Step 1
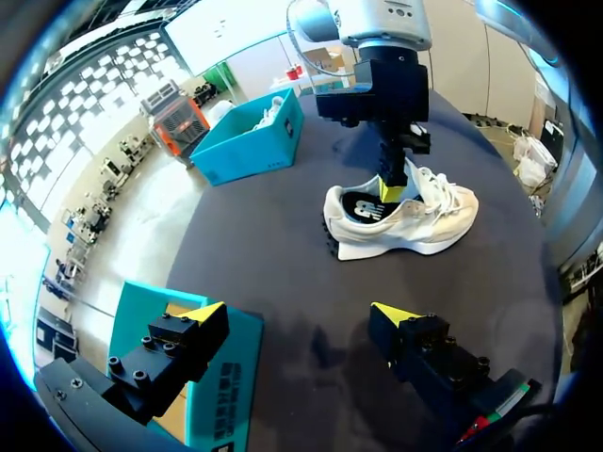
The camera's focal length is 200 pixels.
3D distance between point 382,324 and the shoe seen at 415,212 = 20 cm.
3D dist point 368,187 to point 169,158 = 531 cm.
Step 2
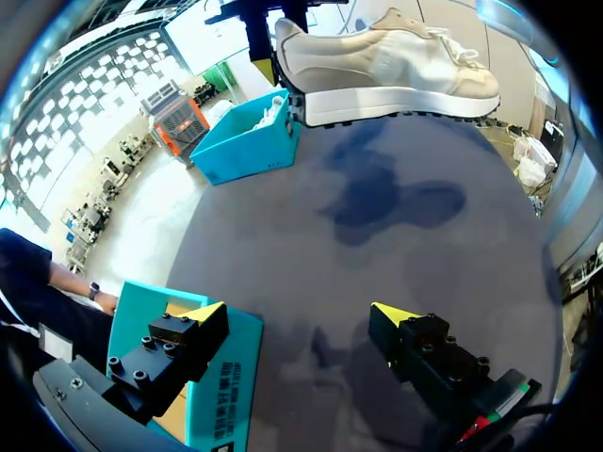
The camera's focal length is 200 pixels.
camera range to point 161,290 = 25 cm.
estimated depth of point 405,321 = 7 cm.
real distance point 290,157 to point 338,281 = 37 cm.
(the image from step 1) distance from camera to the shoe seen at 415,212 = 24 cm.
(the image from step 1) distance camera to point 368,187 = 30 cm.
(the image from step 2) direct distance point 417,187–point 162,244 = 255 cm.
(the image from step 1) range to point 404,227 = 25 cm.
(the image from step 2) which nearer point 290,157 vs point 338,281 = Point 338,281.
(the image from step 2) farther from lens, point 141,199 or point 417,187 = Point 141,199.
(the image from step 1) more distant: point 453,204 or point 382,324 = Point 453,204.
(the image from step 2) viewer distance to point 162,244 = 202 cm.
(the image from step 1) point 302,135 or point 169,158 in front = Point 302,135.
